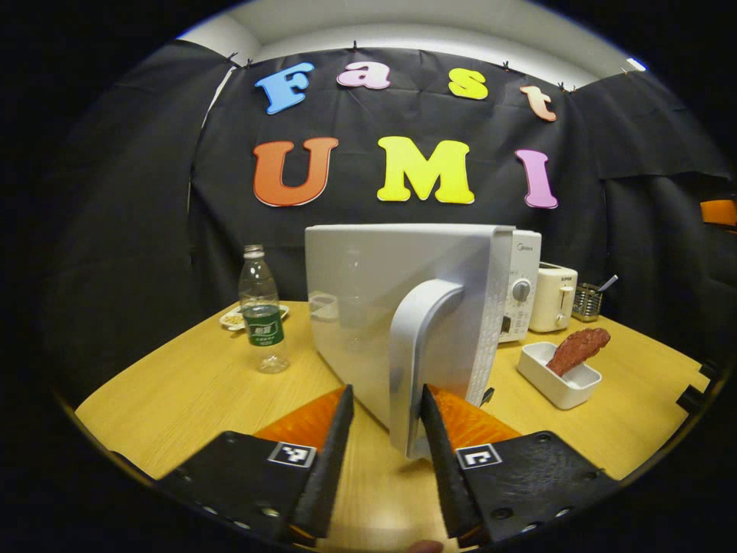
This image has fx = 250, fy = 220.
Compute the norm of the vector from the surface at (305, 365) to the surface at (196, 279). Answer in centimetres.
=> 64.8
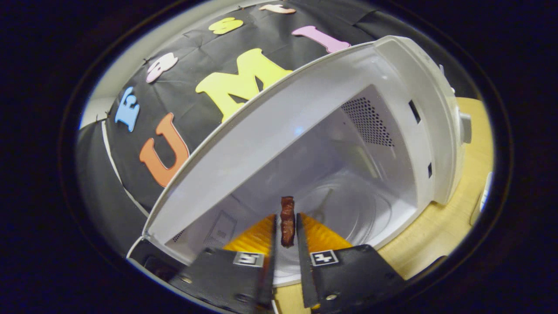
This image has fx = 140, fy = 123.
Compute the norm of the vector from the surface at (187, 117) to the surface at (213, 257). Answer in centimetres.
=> 60.9
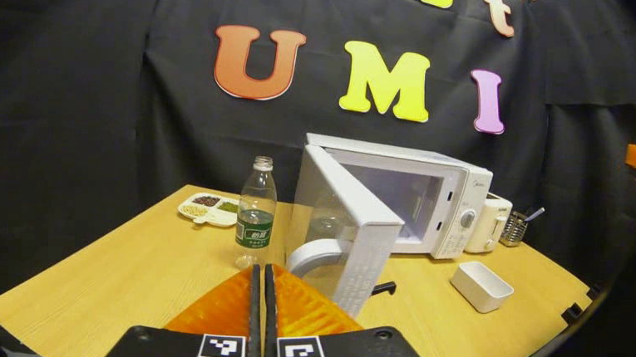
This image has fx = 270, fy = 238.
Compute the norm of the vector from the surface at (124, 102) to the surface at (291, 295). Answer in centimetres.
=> 83.1
